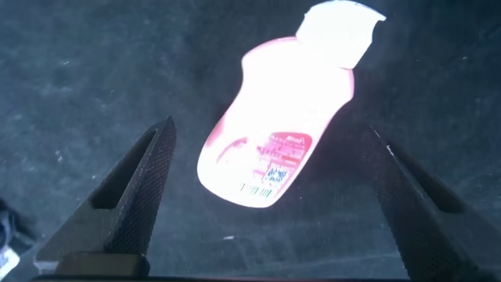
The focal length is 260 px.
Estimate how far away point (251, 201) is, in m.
0.144
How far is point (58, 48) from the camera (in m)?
0.127
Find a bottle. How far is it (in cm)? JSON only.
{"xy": [296, 89], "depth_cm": 10.3}
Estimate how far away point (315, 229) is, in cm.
20.4
